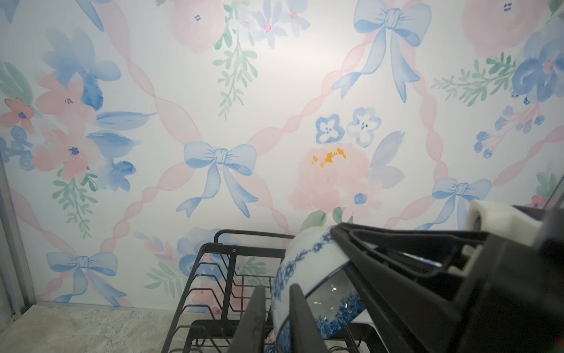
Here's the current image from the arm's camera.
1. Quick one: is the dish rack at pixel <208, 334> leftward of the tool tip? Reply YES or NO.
YES
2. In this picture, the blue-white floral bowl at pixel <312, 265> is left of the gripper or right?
right
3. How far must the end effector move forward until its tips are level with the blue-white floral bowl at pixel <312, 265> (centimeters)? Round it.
3
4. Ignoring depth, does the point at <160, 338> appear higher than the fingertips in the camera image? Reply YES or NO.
NO
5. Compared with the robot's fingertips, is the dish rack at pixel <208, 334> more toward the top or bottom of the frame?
bottom
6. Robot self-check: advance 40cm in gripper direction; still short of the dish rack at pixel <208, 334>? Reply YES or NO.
NO
